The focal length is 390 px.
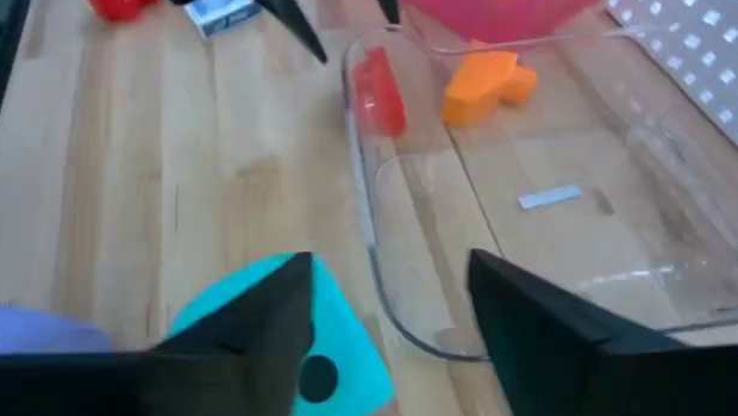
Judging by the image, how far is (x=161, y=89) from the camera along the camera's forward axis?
0.333m

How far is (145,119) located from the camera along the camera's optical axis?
1.041 feet

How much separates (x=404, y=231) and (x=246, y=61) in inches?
8.47

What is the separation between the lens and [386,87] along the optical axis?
0.935 feet

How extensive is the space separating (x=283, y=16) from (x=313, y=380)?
0.195 metres

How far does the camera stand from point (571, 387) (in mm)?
64

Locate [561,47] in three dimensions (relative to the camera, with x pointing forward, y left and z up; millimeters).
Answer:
(342, -170, 142)

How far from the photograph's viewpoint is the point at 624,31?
345 millimetres

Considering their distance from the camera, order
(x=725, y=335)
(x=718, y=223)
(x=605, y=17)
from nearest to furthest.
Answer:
(x=725, y=335)
(x=718, y=223)
(x=605, y=17)

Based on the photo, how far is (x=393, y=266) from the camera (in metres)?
0.253

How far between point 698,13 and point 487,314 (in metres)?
0.330

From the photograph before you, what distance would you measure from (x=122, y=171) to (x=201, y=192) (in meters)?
0.071

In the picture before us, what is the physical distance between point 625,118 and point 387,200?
0.655ft

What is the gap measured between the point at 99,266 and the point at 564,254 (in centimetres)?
31.0

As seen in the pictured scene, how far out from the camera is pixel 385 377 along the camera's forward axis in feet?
0.517

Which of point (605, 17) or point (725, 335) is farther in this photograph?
point (605, 17)

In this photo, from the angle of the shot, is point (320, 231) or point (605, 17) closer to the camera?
point (320, 231)

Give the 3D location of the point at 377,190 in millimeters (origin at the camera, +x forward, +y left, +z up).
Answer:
(280, -6, 13)

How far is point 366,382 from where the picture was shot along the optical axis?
0.494 feet

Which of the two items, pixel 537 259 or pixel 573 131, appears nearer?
pixel 537 259

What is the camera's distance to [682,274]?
0.801ft

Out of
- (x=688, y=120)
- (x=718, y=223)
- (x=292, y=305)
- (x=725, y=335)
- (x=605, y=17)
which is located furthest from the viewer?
(x=605, y=17)

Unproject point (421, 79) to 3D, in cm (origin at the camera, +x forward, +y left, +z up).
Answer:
(32.9, -4.5, 10.9)
